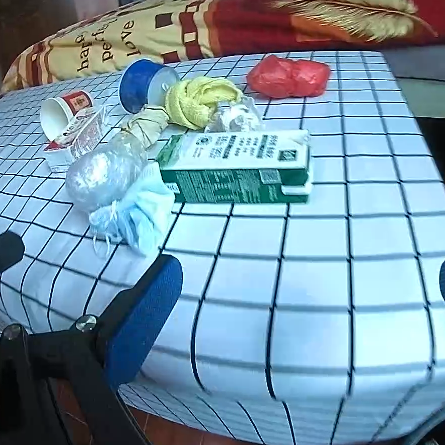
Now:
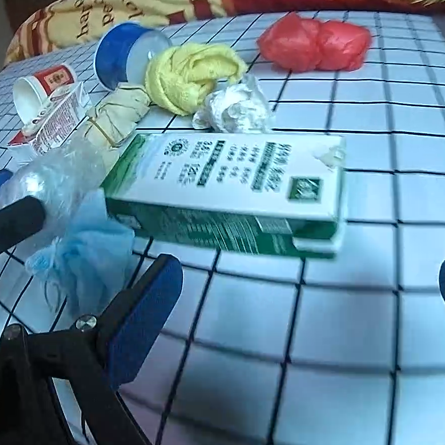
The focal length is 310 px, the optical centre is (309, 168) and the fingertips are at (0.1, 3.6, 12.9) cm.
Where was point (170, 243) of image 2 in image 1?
[199, 204]
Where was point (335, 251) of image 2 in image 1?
[307, 194]
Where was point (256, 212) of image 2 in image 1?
[260, 167]
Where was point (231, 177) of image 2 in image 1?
[243, 153]
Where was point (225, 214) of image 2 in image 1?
[241, 170]
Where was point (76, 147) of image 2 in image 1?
[130, 141]
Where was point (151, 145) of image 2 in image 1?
[185, 140]
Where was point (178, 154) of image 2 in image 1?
[206, 143]
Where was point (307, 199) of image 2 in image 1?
[289, 160]
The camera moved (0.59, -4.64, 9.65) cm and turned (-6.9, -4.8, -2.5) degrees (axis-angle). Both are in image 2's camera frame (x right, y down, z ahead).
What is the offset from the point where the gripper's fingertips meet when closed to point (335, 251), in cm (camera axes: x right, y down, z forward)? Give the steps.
Match in image 1: (307, 194)
Lens distortion: small
Without the rotation = (307, 194) rotated by (6.9, 4.8, 2.5) degrees = (333, 157)
Shift in y = 157 - 251 = -94 px
Pixels from centre = 157 - 168 = -11 px
Depth = (focal length * move down - pixels from centre * move ahead) / shift = (310 * (-4.64) - (-11) * 9.65) / (-94) = (-1438.4 - (-106.15)) / (-94) = -1332.25 / (-94) = 14.2 cm
Right of the camera = (x - centre x) * depth / focal length = (335 - 309) * 14.2 / 310 = 1.2 cm
Down from the camera = (y - centre y) * depth / focal length = (251 - 168) * 14.2 / 310 = 3.8 cm
Offset = (right, down, depth) - fingertips = (1.2, 3.8, 14.2) - (0.1, 3.6, 12.9) = (1.1, 0.2, 1.3) cm
Would closing now pinch that exact spot? maybe
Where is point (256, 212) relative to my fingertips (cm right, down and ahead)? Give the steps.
Match in image 1: (260, 167)
Lens distortion: small
Without the rotation = (260, 167) rotated by (6.9, 4.8, 2.5) degrees = (287, 128)
Shift in y = 128 - 212 = -84 px
Pixels from centre = 128 - 168 = -40 px
Depth = (focal length * move down - pixels from centre * move ahead) / shift = (310 * (-4.64) - (-40) * 9.65) / (-84) = (-1438.4 - (-386)) / (-84) = -1052.4 / (-84) = 12.5 cm
Right of the camera = (x - centre x) * depth / focal length = (256 - 309) * 12.5 / 310 = -2.1 cm
Down from the camera = (y - centre y) * depth / focal length = (212 - 168) * 12.5 / 310 = 1.8 cm
Offset = (right, down, depth) - fingertips = (-2.1, 1.8, 12.5) - (0.1, 3.6, 12.9) = (-2.2, -1.8, -0.4) cm
Would closing now pinch that exact spot? no
